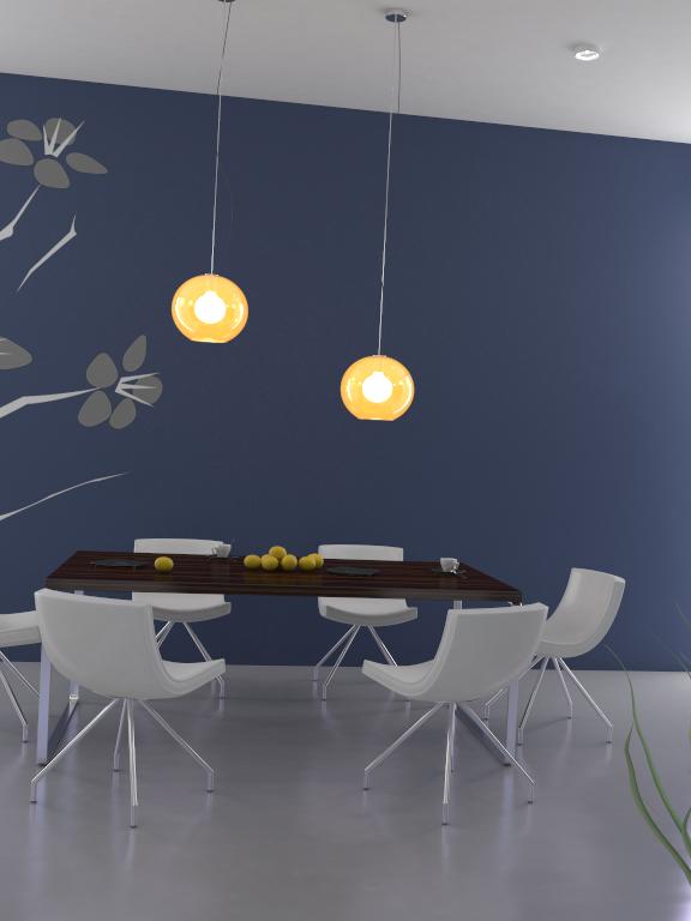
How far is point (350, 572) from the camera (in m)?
5.084
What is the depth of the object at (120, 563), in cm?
494.4
